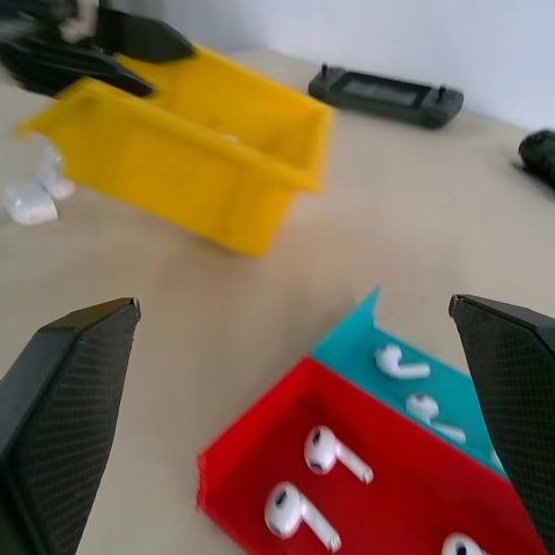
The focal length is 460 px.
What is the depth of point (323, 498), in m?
0.208
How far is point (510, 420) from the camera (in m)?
0.078
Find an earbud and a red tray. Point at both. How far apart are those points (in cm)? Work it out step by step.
Earbud: at (325, 450), depth: about 21.6 cm
Red tray: at (400, 508), depth: about 21.2 cm
Gap in the image plane: about 4.3 cm
Depth gap = 21.6 - 21.2 = 0.4 cm
Distance = sqrt(gap in the image plane^2 + depth gap^2) = sqrt(4.3^2 + 0.4^2) = 4.3 cm
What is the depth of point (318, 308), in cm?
31.3
